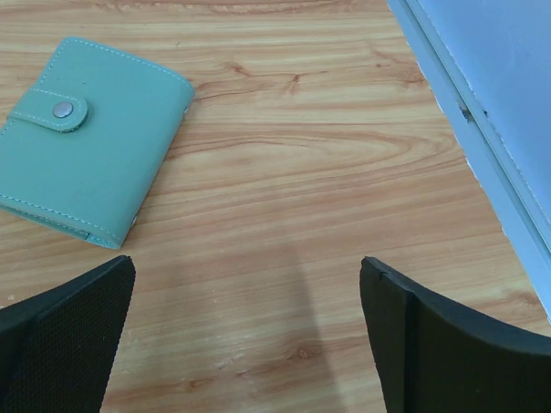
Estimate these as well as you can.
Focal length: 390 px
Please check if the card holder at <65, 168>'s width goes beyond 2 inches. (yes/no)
Yes.
